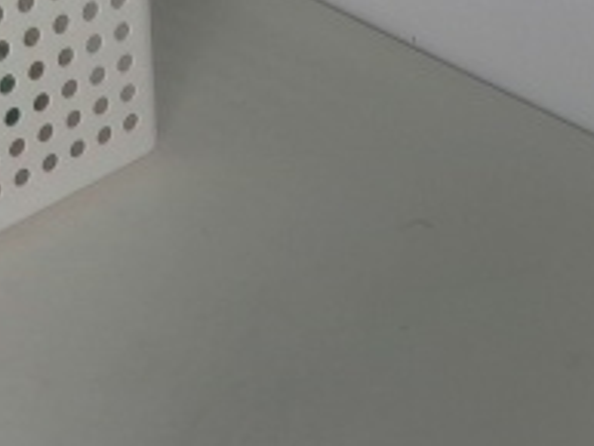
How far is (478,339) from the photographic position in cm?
60.9

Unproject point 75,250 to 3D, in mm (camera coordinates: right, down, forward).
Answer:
(-103, 14, 671)

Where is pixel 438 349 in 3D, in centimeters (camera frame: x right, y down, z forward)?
(6.2, 5.5, 60.4)

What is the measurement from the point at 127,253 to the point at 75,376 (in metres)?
0.09

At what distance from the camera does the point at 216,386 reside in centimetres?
59.1

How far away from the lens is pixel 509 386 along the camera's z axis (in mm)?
583

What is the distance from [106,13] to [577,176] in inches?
9.67

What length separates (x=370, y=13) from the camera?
2.648 ft

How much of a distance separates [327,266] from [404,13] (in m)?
0.19

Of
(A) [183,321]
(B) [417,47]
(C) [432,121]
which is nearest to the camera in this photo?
(A) [183,321]

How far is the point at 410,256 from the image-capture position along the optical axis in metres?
0.66

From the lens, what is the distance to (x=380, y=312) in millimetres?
625

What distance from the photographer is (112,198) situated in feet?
2.31

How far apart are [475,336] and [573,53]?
6.84 inches

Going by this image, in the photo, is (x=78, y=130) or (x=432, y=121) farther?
(x=432, y=121)

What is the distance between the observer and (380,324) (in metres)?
0.62

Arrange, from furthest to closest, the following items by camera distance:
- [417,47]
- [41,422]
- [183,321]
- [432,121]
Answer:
[417,47] > [432,121] > [183,321] > [41,422]

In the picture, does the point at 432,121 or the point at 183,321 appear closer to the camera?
the point at 183,321

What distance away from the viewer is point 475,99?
30.32 inches

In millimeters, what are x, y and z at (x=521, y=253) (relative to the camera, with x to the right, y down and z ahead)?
(107, 14, 656)

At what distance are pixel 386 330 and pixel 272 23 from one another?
290mm

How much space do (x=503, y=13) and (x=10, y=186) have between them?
0.862ft

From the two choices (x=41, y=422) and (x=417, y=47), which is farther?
(x=417, y=47)
